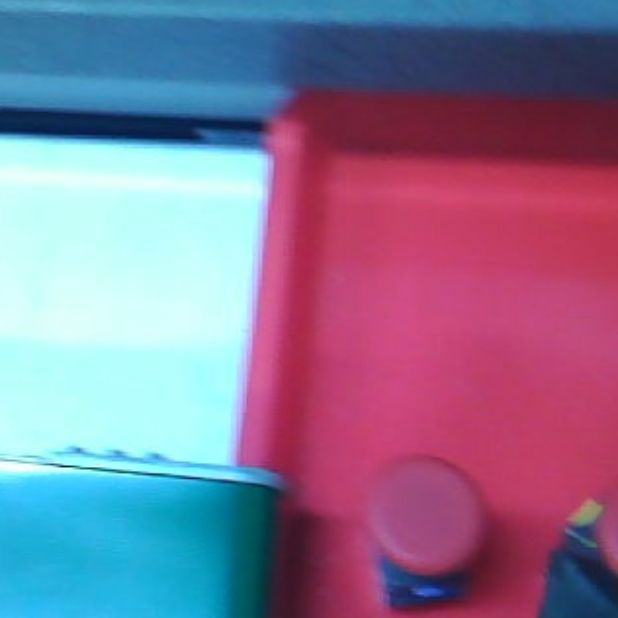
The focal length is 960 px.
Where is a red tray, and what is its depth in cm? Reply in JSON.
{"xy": [558, 298], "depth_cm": 39.9}
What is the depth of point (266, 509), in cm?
31.7
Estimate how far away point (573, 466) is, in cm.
37.5
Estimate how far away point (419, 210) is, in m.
0.42
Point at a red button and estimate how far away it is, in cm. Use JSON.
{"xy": [427, 513], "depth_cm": 29.8}
